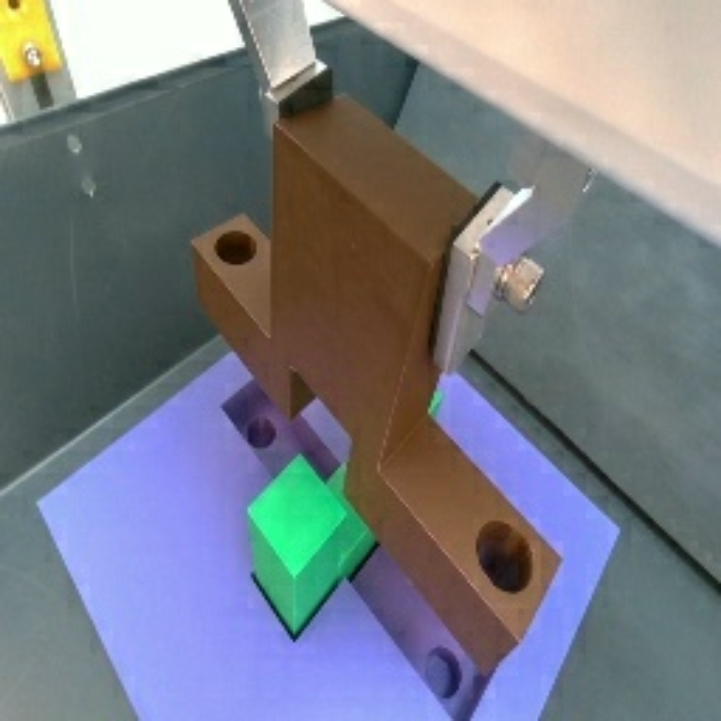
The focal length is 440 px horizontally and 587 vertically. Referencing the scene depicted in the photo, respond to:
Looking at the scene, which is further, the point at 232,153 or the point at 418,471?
the point at 232,153

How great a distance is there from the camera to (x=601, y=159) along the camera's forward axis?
6.8 centimetres

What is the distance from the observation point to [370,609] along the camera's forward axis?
218 millimetres

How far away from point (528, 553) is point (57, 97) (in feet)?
1.027

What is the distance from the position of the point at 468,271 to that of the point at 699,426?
0.980 ft

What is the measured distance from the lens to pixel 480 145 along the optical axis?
0.386 meters

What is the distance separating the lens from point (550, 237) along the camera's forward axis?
0.357 m

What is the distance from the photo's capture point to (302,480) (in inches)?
7.45

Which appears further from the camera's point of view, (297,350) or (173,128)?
(173,128)

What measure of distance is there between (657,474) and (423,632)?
206 millimetres

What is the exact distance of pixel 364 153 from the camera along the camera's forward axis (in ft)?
0.417

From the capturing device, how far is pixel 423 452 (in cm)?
16.2

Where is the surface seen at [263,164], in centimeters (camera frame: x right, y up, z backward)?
(-7.1, 11.7, -34.9)

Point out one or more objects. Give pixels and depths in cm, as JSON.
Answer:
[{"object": "board", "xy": [159, 553], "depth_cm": 21.9}]

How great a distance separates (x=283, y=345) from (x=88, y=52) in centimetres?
24.0

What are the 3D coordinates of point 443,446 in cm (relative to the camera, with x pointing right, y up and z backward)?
(3.4, -2.4, -16.6)

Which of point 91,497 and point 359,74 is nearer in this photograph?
point 91,497

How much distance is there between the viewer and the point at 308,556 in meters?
0.173
